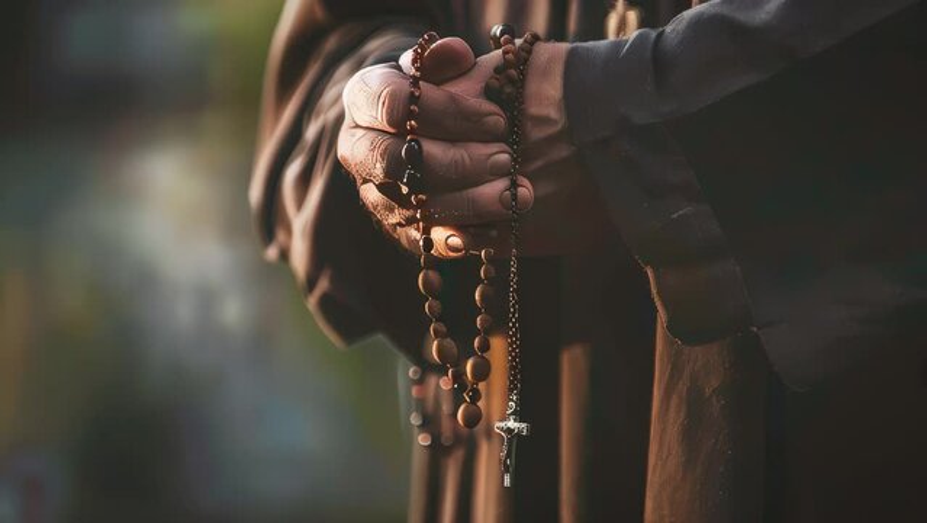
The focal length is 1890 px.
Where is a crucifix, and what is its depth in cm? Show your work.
Position in the image: (509, 445)
Edge pixels: (505, 485), (512, 416)
Size in pixels = √((512 − 505)² + (485 − 416)²) = 69 px
Physical size ≈ 2.5 cm
Distance = focal length × physical size ÷ size in pixels = 1890 × 2.5 ÷ 69 = 68.5 cm
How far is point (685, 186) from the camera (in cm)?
63.2
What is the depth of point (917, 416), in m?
0.65
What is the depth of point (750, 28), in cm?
62.8
